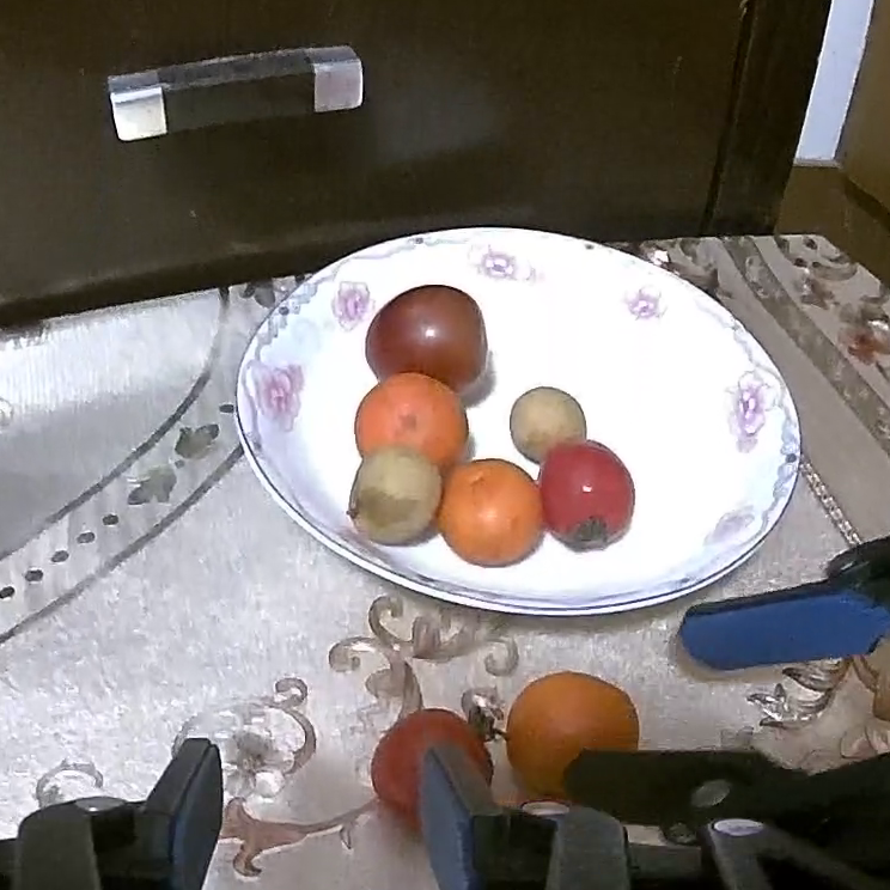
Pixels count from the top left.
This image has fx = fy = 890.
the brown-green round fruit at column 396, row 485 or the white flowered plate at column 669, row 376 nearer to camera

brown-green round fruit

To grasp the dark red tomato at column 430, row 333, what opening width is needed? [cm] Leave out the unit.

3.9

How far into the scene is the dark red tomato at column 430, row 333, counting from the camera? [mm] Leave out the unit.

277

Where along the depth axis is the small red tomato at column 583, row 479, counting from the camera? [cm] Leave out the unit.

24.8

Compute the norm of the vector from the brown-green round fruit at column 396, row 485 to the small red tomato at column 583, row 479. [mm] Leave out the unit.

55

